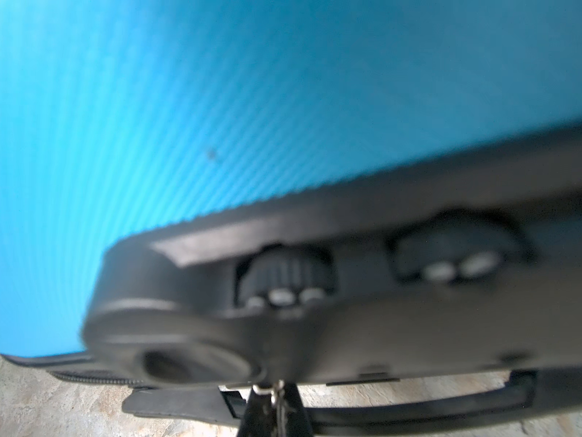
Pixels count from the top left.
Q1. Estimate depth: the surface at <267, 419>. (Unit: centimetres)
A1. 6.3

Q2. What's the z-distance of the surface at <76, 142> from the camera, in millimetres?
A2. 36

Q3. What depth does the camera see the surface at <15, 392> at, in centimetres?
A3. 24.0

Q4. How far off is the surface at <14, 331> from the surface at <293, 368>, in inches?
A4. 3.5

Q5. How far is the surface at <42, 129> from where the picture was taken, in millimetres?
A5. 35

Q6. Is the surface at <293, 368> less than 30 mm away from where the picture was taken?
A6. No.

